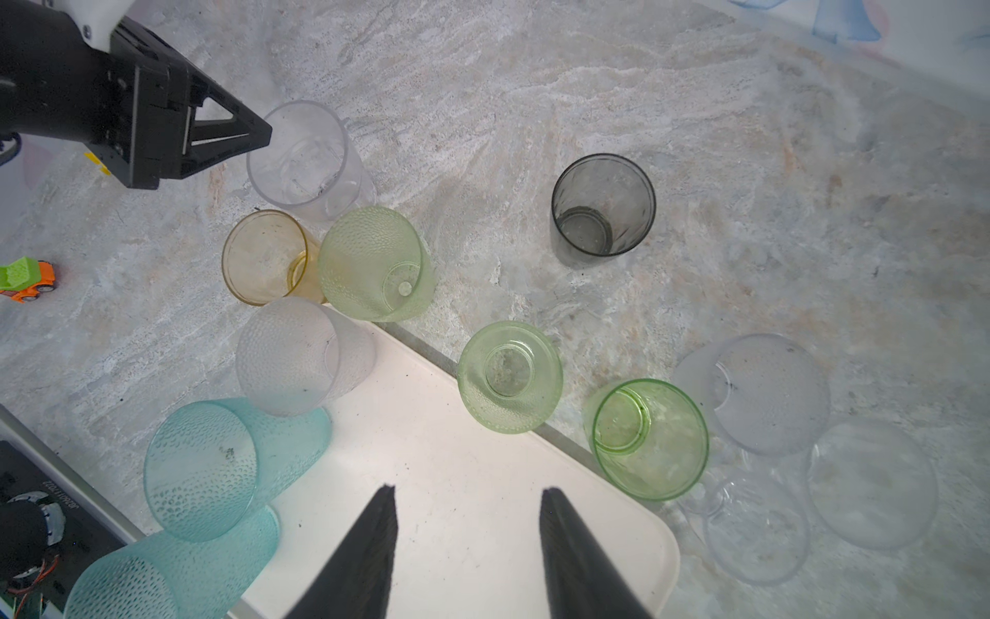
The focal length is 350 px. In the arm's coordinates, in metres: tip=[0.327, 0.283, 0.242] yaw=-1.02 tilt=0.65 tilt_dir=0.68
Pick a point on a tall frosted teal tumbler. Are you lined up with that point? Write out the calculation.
Tall frosted teal tumbler: at (228, 454)
Spot straight below the gripper: (487, 425)
Error right in the picture ≈ -0.160 m
Error up in the picture ≈ -0.012 m
Picture right, in the arm's axes = (cos(yaw), sin(yaw)) = (cos(-1.02), sin(-1.02)) = (0.523, -0.852)
Picture up, in the arm's axes = (-sin(yaw), cos(yaw)) = (0.852, 0.523)
Move = error right · picture right + error up · picture up = -0.160 · (0.523, -0.852) + (-0.012) · (0.852, 0.523) = (-0.094, 0.130) m
New position = tip + move = (0.327, 0.283) + (-0.094, 0.130) = (0.233, 0.413) m
Length of the move = √((-0.094)² + 0.130²) = 0.160 m
Lined up (within 0.02 m)? 0.160 ≥ 0.02, so no
